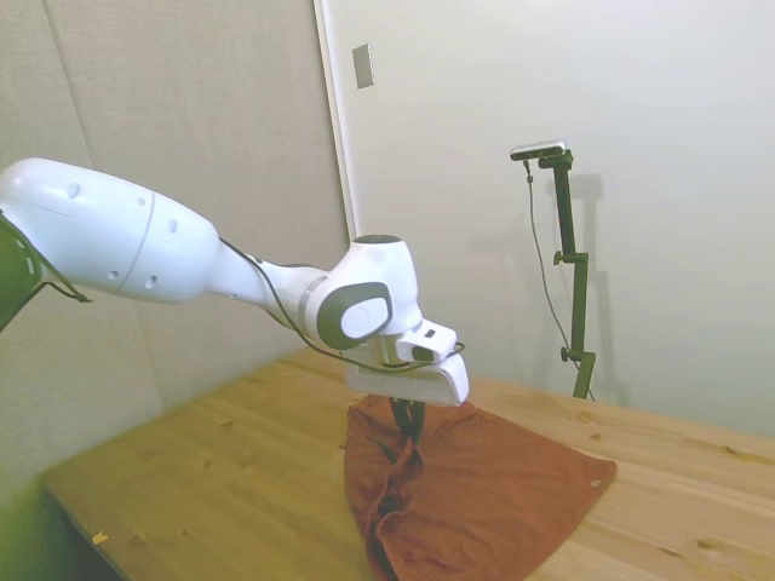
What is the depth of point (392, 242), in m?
0.639
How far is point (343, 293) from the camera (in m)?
0.595
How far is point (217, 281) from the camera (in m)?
0.592
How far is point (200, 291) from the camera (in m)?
0.512
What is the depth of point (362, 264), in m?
0.626
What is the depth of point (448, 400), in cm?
69.5
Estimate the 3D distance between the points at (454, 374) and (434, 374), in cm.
3.7
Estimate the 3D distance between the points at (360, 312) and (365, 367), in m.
0.175
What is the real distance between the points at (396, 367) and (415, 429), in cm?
12.4
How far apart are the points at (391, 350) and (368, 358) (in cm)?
7.2
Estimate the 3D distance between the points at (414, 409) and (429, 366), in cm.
10.4
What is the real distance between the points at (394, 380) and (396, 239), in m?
0.221
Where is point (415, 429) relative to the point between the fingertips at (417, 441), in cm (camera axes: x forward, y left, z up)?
-2.4, 0.3, 2.7
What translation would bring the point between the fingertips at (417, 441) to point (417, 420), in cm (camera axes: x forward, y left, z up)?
-3.3, 0.2, 4.2
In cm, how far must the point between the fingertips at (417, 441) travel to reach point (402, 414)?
5.9
